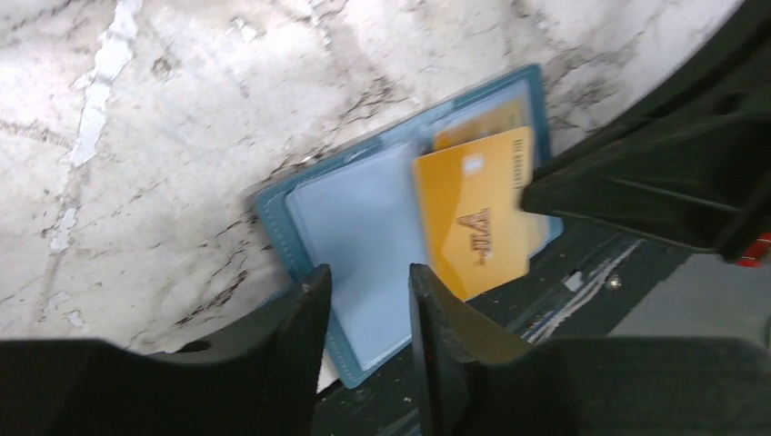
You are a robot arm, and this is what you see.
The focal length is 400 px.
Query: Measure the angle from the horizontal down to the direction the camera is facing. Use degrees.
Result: 57
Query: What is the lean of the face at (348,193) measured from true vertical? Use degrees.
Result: 87
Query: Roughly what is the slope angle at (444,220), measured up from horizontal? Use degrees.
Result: 20
